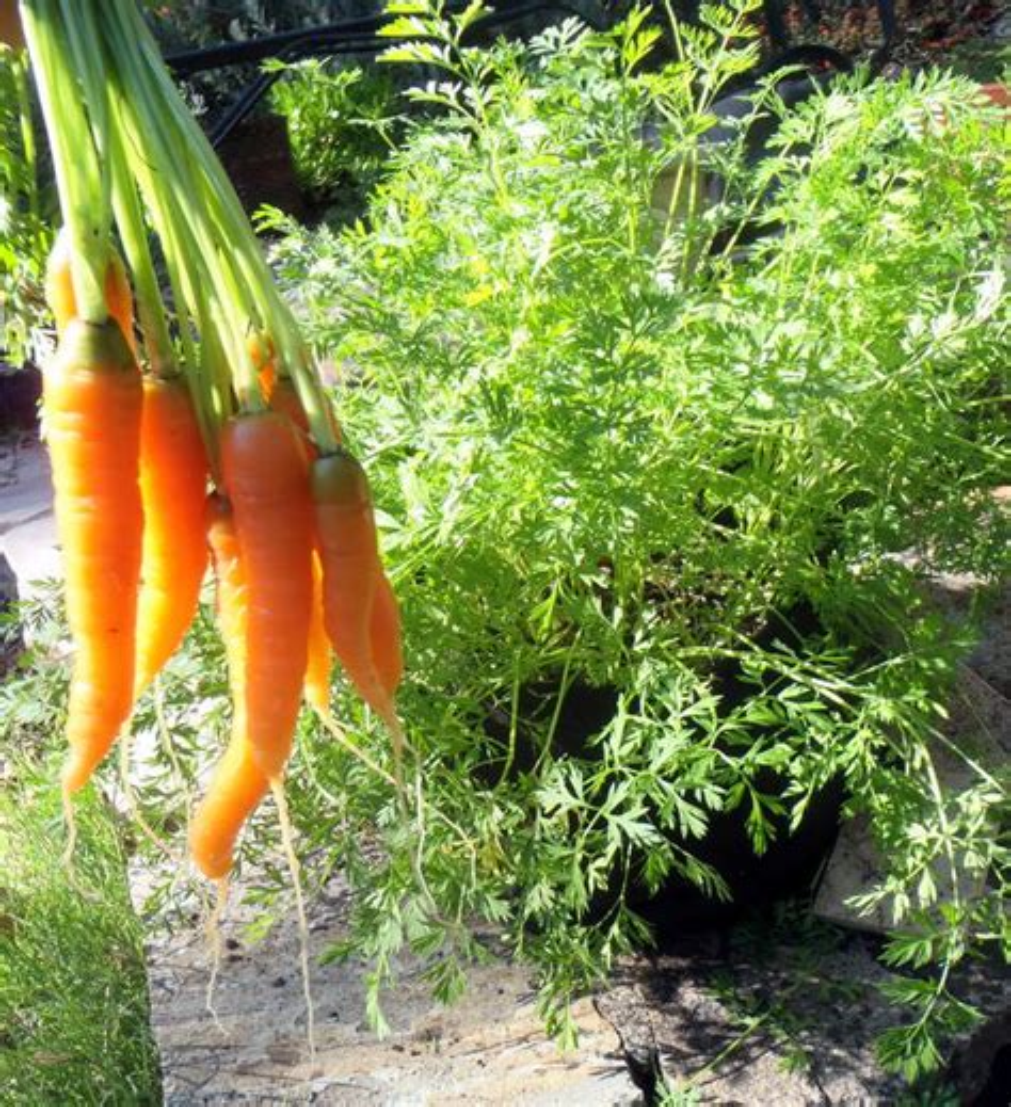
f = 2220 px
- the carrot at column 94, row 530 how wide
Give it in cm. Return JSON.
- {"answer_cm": 2.9}
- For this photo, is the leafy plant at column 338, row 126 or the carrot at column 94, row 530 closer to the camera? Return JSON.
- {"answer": "carrot"}
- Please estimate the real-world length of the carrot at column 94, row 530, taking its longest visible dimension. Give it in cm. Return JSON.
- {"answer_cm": 16.6}
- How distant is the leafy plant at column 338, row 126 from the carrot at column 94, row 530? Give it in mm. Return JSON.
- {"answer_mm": 2748}
